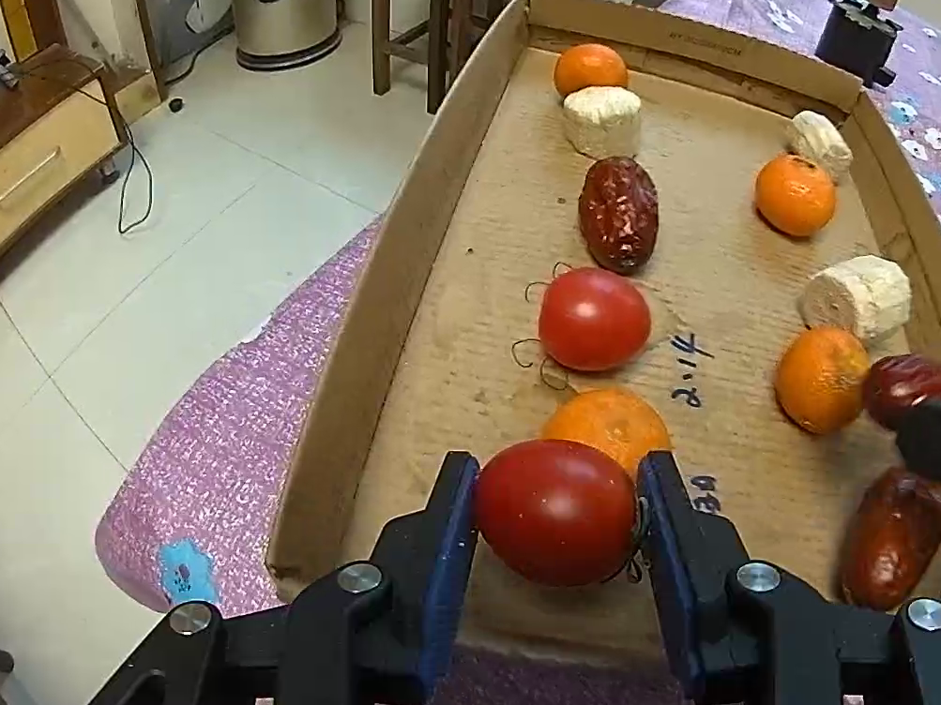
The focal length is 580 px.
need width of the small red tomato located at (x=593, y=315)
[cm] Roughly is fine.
3 cm.
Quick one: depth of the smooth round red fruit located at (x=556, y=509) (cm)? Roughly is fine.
10 cm.
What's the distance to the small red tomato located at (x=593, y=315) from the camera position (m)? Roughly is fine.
0.16 m.
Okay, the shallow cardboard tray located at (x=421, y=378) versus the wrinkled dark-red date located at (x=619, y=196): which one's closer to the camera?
The shallow cardboard tray.
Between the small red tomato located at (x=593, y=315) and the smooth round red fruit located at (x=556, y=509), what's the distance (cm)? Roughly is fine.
7 cm.
